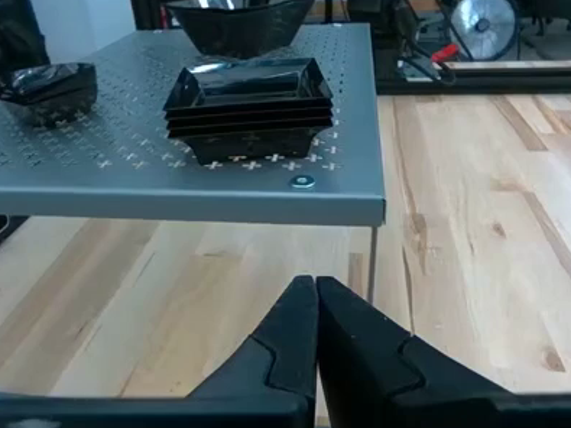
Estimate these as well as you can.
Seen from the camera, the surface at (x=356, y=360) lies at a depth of 72 mm.
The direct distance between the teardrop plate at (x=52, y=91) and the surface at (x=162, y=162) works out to 89 mm.
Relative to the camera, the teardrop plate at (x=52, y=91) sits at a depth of 240 mm.
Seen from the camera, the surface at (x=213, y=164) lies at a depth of 193 mm.
